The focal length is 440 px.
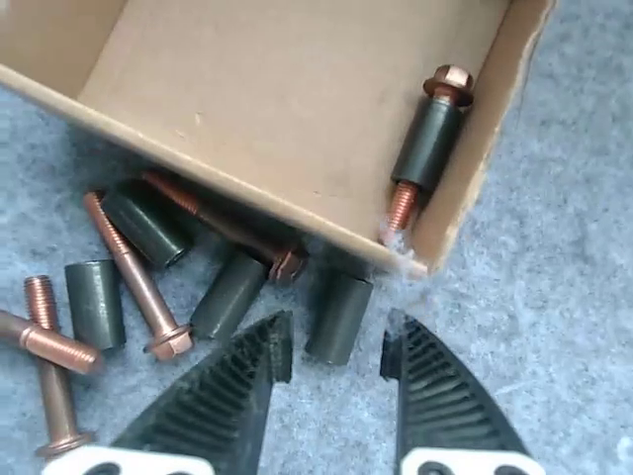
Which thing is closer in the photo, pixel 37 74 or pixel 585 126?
pixel 37 74

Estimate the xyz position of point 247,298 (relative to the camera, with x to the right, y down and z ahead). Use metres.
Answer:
(-0.032, 0.024, 0.176)

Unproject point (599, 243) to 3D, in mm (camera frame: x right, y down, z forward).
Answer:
(116, 3, 192)

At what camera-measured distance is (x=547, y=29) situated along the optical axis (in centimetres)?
19.7

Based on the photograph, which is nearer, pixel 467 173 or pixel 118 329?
pixel 467 173

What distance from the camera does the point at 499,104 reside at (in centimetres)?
14.9

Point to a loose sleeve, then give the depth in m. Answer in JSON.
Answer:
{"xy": [337, 315], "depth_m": 0.173}

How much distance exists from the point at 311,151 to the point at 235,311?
7.3cm

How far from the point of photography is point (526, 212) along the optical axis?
0.19 metres

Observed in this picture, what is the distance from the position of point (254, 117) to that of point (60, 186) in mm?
86

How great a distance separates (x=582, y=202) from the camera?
7.60 inches

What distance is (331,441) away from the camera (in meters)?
0.18

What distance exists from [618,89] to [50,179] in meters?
0.25

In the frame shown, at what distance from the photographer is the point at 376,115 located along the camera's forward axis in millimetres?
192

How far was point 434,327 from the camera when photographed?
18.8 cm

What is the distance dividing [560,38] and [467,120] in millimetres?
64

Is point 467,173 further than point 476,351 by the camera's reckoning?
No

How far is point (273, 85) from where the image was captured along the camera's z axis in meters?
0.19

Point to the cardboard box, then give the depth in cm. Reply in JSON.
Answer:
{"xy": [277, 98], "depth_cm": 19.1}
